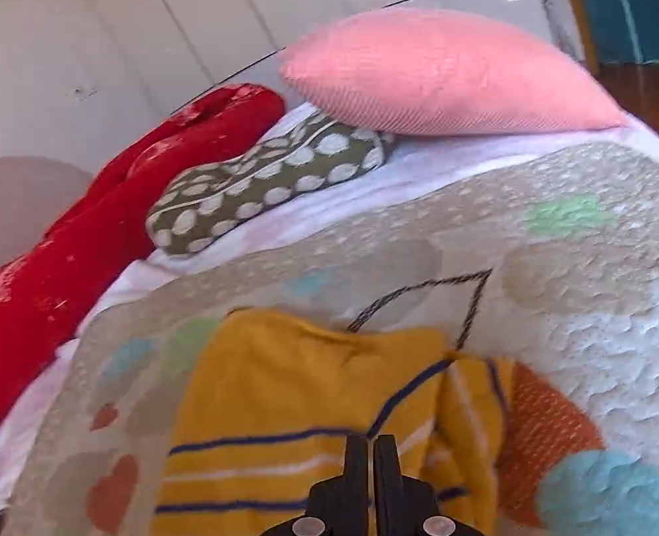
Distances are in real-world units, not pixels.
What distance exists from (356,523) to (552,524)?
134 millimetres

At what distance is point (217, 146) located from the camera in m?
0.98

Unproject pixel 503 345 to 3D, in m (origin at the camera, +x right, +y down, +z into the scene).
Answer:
(0.112, 0.047, 0.240)

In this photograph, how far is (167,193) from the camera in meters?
0.66

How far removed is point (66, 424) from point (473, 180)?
0.61 metres

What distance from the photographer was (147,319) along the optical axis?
1.743ft

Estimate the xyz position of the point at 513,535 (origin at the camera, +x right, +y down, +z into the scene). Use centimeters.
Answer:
(8.8, 12.6, 14.8)

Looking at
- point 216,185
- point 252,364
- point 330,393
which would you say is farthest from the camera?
point 216,185

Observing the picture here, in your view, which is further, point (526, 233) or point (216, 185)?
point (216, 185)

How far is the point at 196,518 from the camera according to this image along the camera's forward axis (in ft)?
0.58

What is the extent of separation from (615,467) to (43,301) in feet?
2.80

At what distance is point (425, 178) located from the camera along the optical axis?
1.606ft

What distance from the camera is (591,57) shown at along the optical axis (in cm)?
190.0

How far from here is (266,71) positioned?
1964 mm

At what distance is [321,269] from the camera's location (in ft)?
1.35

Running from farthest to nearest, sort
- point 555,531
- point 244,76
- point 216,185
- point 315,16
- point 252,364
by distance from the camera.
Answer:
point 244,76 > point 315,16 > point 216,185 > point 252,364 > point 555,531

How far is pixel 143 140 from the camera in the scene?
1.23 meters

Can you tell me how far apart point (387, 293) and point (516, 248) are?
113mm

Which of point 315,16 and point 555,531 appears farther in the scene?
point 315,16

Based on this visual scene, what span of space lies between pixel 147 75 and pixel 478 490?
2.57 metres

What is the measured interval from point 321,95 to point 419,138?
0.28 meters

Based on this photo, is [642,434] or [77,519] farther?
[77,519]

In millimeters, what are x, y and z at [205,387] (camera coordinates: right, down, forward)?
(-88, 81, 267)
